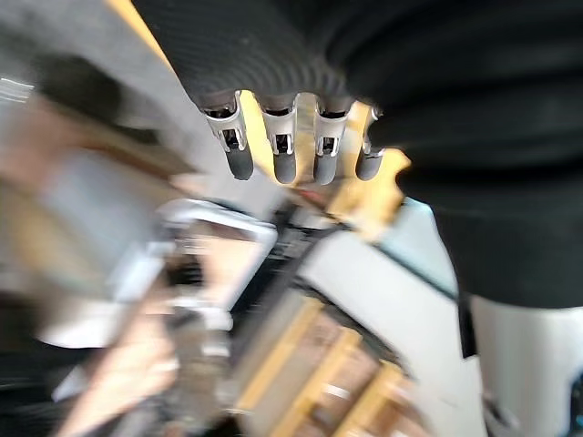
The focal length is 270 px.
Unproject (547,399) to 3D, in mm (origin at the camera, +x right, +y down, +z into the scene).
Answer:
(104, 73, 115)

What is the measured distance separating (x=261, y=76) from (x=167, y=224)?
380 mm

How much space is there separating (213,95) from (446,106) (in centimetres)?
7.2

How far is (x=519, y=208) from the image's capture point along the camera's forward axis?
7.3 cm

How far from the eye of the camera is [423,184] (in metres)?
0.085

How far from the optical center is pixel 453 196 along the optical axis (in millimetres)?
81

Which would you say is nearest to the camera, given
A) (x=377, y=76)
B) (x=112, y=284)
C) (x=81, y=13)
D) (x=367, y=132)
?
(x=377, y=76)

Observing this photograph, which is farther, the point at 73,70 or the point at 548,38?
the point at 73,70

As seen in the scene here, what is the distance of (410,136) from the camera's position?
66 millimetres

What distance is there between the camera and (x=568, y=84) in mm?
43

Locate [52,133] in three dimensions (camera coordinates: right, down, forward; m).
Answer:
(-0.471, -0.178, 0.519)

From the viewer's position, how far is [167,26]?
0.213 ft

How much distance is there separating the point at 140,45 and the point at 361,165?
0.801 meters

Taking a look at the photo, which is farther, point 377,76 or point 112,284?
point 112,284

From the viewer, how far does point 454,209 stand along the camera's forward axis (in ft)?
0.276

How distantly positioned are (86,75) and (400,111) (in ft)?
2.680

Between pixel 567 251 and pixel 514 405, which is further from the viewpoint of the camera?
pixel 514 405

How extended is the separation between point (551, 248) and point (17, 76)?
0.819 meters

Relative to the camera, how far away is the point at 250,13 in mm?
61

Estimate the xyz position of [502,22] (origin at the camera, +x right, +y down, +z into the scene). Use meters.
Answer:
(0.029, -0.030, 0.039)

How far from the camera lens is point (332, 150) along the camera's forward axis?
0.141m

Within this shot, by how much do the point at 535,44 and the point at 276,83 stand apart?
0.066 meters

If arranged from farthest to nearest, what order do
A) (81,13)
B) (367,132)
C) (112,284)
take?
(81,13) → (112,284) → (367,132)
